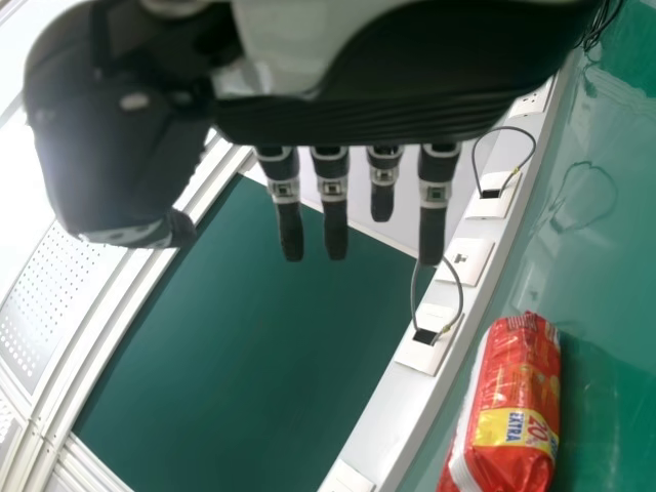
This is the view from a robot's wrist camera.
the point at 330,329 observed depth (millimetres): 657
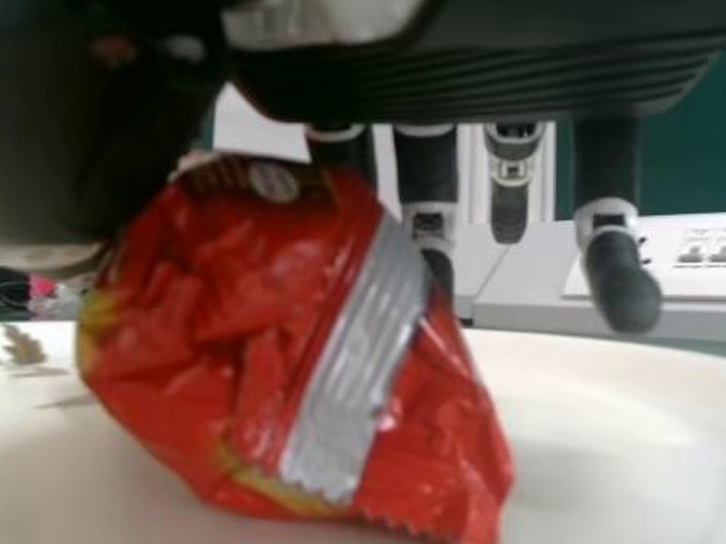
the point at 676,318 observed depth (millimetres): 358
